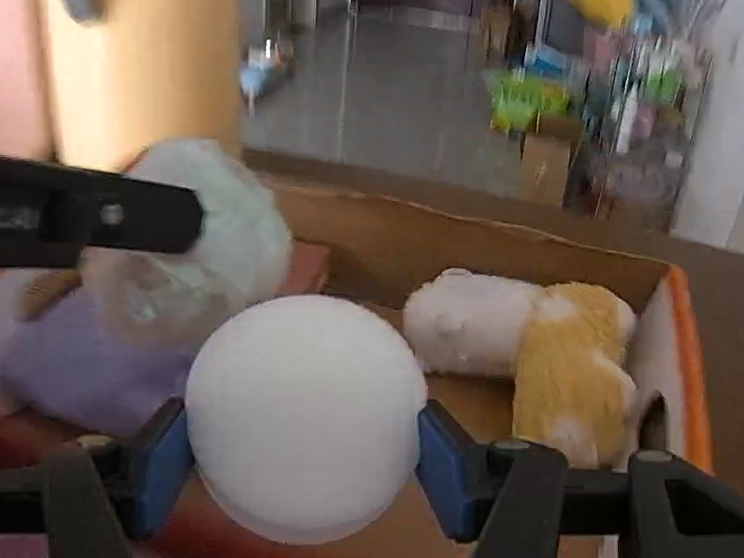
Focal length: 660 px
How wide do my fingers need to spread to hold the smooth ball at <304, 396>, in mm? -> 44mm
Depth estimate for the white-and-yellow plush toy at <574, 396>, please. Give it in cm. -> 26.9cm
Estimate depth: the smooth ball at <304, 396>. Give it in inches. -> 4.7in
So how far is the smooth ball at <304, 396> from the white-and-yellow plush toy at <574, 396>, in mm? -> 194mm
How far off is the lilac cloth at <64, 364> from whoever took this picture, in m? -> 0.293m
